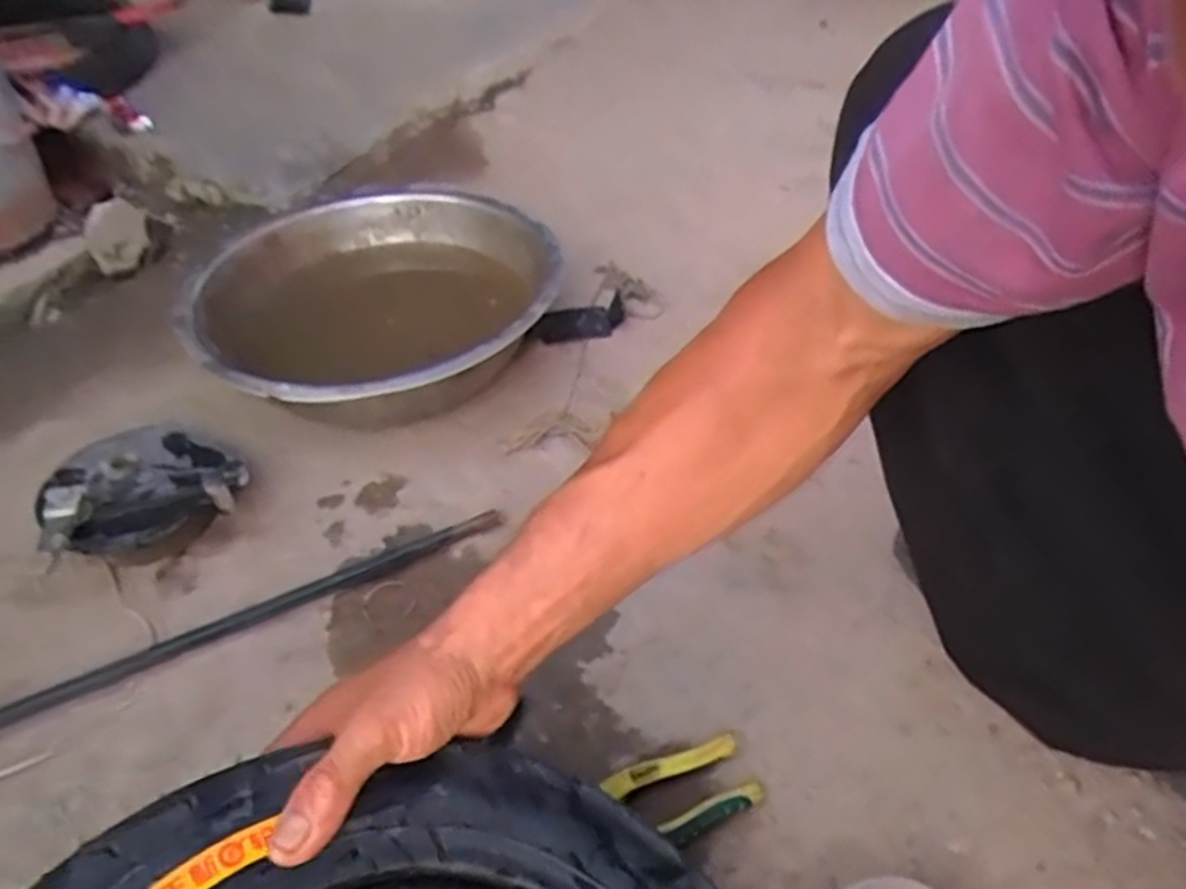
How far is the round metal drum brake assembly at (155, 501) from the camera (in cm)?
73.7
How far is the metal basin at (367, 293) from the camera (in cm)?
89.8
